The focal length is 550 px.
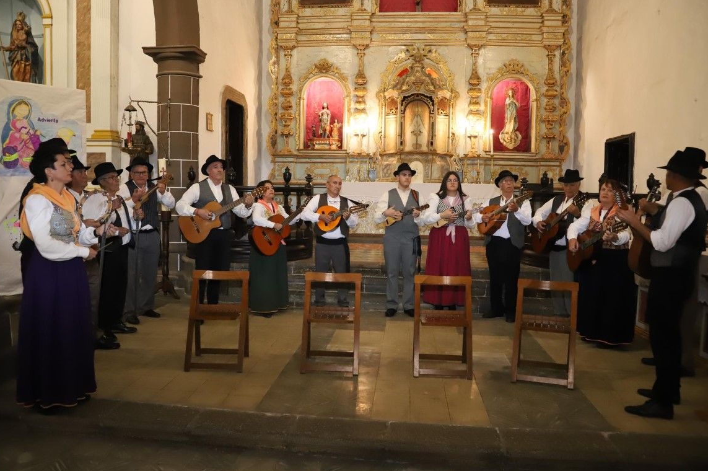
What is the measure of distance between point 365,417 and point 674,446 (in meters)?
1.95

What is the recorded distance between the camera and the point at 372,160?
506 inches

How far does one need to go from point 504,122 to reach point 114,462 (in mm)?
11394

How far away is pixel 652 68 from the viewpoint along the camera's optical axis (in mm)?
7941

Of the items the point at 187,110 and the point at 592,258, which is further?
the point at 187,110

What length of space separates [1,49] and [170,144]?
4344 millimetres

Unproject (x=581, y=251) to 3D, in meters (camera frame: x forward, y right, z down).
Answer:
(5.65, 2.33, 0.17)

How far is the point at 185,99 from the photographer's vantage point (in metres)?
8.49

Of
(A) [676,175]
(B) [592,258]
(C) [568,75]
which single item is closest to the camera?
(A) [676,175]

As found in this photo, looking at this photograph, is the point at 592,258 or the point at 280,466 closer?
the point at 280,466

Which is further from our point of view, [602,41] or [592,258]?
[602,41]

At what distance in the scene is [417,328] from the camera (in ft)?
15.2

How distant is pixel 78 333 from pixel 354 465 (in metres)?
2.11

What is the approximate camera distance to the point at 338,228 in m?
6.56

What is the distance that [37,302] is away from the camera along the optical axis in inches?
144

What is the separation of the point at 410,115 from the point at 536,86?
2.90m

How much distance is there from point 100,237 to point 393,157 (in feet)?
27.5

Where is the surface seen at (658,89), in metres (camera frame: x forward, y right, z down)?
(7.70, 4.24, -2.03)

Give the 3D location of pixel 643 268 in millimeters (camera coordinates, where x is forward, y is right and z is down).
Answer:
(4237, 2217, 248)

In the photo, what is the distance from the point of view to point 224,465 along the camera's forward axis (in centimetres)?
336

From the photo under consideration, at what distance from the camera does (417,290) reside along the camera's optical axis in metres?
4.58

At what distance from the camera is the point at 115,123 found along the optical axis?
9.06 meters

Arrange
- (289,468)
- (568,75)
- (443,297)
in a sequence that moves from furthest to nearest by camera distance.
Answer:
1. (568,75)
2. (443,297)
3. (289,468)
